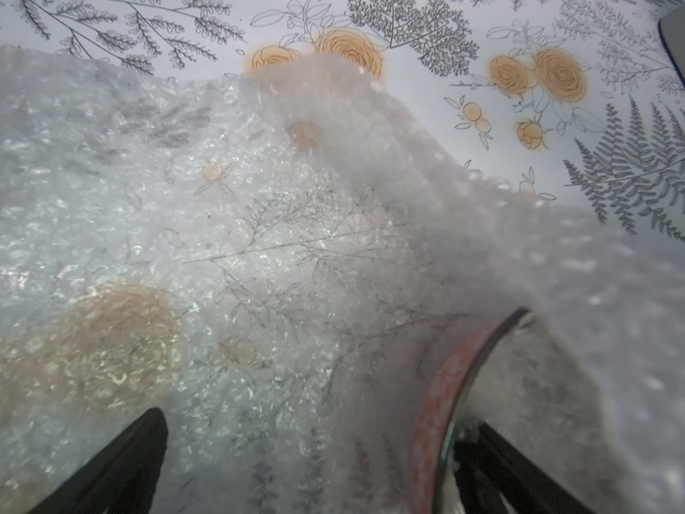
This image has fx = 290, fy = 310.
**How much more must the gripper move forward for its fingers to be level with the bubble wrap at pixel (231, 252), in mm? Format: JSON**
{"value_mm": 50}

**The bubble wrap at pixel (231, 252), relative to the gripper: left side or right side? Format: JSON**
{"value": "left"}

